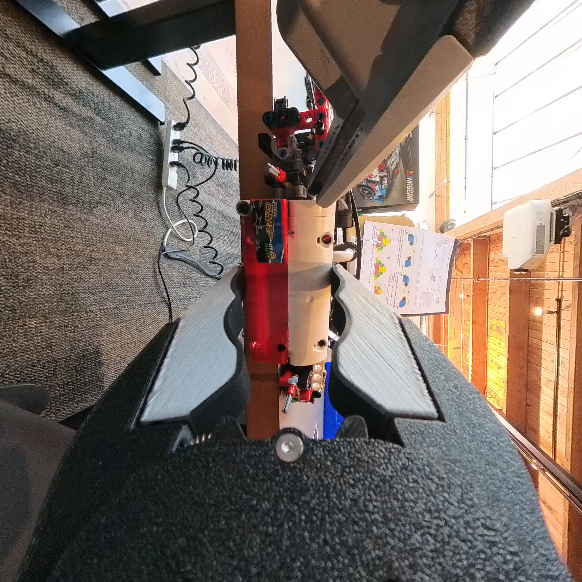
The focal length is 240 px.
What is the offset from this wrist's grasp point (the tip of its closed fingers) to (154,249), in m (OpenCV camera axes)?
(-0.524, -0.148, 0.788)

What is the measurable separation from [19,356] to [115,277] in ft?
0.99

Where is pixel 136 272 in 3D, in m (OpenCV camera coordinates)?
(-0.545, -0.065, 0.864)

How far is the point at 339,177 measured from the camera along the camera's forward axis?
0.337ft

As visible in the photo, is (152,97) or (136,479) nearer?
(136,479)

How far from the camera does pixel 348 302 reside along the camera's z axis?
10.2 cm

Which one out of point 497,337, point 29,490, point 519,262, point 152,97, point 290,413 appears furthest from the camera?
point 497,337

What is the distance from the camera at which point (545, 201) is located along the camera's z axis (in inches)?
101.29

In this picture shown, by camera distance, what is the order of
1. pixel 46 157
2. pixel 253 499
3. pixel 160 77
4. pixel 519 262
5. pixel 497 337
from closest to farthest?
pixel 253 499, pixel 46 157, pixel 160 77, pixel 519 262, pixel 497 337

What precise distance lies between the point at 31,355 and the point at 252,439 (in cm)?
68.4

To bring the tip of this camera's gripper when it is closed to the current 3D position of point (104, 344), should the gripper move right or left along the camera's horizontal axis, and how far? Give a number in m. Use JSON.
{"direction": "left", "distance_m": 0.574}

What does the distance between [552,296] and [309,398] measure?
4922mm

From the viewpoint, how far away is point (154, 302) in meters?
0.94

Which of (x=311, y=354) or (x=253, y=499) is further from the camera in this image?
(x=311, y=354)

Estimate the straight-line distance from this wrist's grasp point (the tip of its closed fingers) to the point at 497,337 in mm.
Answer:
6152

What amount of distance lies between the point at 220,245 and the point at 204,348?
1408mm

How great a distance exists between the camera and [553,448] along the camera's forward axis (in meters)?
3.41

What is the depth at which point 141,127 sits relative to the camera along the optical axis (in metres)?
0.89

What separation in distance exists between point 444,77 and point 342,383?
0.324ft

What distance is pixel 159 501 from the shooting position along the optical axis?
44 mm

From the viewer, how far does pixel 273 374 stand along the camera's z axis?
21.2cm

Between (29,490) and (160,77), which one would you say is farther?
(160,77)

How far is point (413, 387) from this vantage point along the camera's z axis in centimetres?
6.8

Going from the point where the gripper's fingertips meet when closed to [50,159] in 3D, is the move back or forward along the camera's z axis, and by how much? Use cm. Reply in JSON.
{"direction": "forward", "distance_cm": 46.6}

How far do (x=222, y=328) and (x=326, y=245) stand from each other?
70 millimetres

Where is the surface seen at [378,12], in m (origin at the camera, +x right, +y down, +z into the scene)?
(0.026, -0.082, 0.072)

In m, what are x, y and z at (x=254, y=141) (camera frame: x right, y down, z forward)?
(-0.030, -0.124, 0.202)
